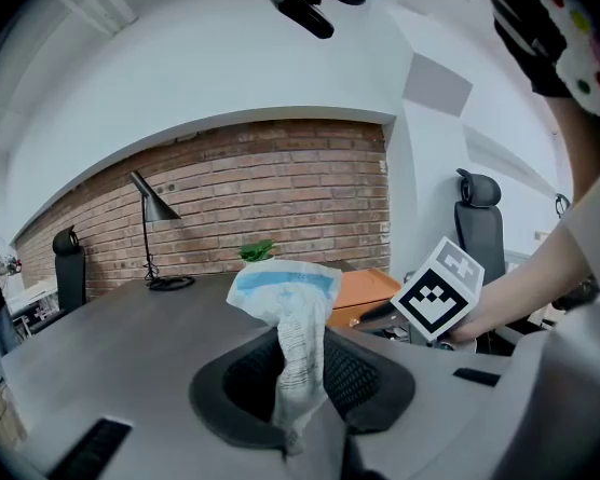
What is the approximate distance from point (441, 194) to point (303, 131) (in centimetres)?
70.6

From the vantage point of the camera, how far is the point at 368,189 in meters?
0.762

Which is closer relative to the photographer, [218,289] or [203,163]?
[218,289]

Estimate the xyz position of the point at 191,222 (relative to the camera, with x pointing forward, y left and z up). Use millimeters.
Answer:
(718, 532, 88)

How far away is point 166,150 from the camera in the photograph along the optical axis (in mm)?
652

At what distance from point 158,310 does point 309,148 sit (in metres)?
0.889

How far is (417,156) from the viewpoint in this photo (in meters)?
0.558

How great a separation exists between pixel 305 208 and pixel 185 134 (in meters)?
0.686

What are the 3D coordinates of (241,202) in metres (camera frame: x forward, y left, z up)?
(0.725, 0.272, 0.176)

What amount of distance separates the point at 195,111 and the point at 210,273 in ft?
2.454

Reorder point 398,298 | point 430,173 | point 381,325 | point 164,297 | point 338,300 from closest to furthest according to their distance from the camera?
point 398,298, point 381,325, point 338,300, point 164,297, point 430,173

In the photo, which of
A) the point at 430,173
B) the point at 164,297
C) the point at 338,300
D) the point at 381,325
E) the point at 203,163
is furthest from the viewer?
the point at 203,163

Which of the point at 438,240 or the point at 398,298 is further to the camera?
the point at 438,240

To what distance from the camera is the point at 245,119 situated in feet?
1.971

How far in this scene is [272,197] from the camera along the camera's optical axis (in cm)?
73.4

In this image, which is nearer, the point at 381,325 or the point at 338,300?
the point at 381,325

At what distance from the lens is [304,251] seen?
780 millimetres

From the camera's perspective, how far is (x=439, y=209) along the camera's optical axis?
590 millimetres

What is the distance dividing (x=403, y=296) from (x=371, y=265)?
71.4cm

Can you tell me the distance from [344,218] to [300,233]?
228 mm

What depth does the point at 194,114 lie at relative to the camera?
519 mm

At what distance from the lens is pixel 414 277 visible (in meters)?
0.155

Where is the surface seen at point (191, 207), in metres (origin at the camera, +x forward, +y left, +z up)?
(0.708, 0.528, 0.160)
